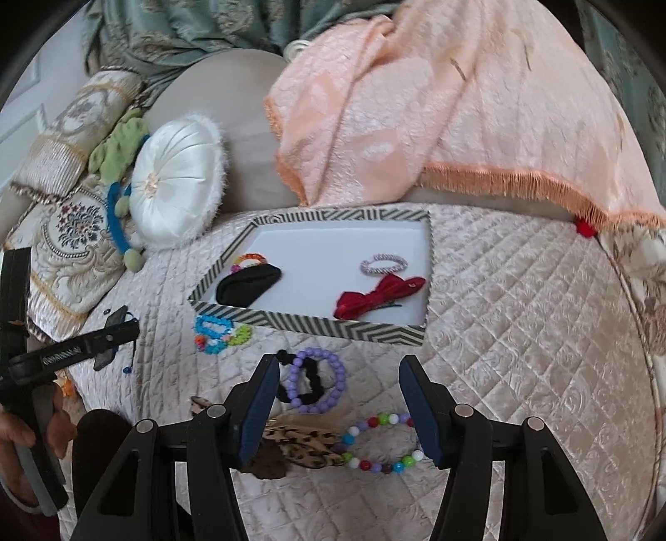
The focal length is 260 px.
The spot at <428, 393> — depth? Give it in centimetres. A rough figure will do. Close to 8 centimetres.
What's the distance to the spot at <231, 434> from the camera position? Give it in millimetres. Somewhere near 67 millimetres.
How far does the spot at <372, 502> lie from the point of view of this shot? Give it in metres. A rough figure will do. Approximately 0.15 metres.
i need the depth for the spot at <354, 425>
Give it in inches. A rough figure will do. Estimated at 8 inches.
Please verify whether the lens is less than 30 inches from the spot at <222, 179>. yes
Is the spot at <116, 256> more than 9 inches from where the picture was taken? yes
